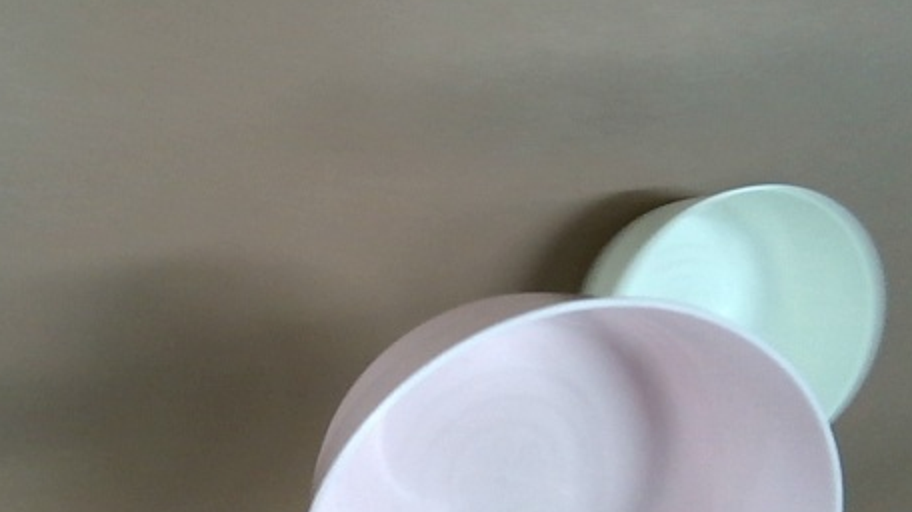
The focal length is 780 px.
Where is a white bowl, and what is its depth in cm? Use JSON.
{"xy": [775, 259], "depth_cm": 29.9}
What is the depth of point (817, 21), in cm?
31.3
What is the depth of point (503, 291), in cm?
32.0
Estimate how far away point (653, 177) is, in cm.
31.8
